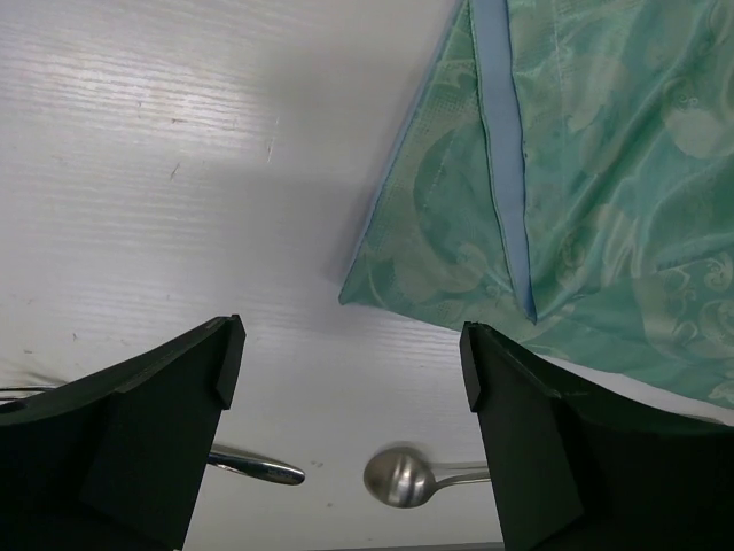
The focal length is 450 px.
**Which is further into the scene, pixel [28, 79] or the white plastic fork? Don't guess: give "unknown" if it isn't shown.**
unknown

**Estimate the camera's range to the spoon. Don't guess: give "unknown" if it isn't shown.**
Approximately 321mm

